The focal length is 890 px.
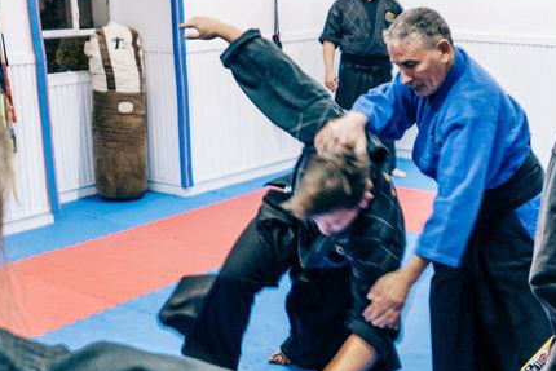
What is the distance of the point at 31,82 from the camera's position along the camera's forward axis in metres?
6.38

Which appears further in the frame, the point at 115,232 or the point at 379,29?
the point at 379,29

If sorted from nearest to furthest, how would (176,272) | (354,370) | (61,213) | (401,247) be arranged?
(354,370), (401,247), (176,272), (61,213)

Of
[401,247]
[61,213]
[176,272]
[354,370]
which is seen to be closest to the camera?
[354,370]

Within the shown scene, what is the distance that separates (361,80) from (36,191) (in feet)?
9.48

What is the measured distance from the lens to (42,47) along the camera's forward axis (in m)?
6.35

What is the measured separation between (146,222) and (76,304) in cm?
169

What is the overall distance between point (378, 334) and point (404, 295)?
15cm

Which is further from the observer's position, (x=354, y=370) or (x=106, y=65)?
(x=106, y=65)

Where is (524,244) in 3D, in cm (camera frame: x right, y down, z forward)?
(88, 21, 315)

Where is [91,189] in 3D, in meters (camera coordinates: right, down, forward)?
(-1.51, 0.04, 7.38)

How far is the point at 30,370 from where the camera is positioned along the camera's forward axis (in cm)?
67

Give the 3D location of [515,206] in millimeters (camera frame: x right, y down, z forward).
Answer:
(844, 74, 3135)

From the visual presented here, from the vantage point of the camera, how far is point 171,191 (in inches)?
293

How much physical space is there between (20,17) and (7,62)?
0.33 meters

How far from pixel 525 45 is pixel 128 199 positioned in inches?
143

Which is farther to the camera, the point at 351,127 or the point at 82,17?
the point at 82,17

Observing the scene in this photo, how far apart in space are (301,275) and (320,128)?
0.68 metres

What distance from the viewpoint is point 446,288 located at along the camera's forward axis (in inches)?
127

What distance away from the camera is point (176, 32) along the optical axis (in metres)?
6.98

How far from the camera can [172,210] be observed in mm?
6903

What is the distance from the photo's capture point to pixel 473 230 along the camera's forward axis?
3187 millimetres

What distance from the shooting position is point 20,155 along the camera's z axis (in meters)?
6.36
